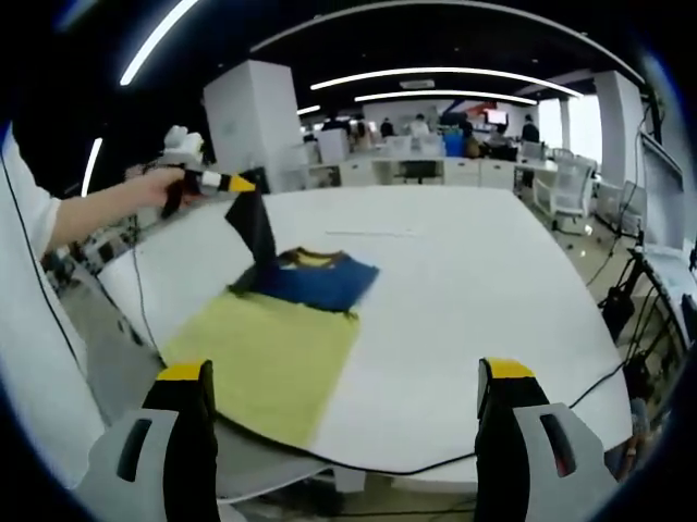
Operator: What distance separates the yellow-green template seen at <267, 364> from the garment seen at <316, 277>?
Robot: The straight-line distance between the yellow-green template seen at <267, 364> and the garment seen at <316, 277> is 23.5cm.
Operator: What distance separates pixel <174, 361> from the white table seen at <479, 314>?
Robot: The straight-line distance between pixel <174, 361> and the white table seen at <479, 314> is 57.4cm.
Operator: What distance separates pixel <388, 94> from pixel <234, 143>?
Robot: The straight-line distance between pixel <388, 94> and pixel <234, 143> is 584.6cm.
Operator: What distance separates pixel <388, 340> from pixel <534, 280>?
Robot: The straight-line distance between pixel <388, 340> and pixel <534, 280> is 35.1cm.
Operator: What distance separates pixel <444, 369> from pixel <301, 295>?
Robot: The straight-line distance between pixel <444, 369> and pixel <301, 295> is 30.7cm.
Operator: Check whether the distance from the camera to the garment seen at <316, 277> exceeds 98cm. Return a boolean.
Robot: False
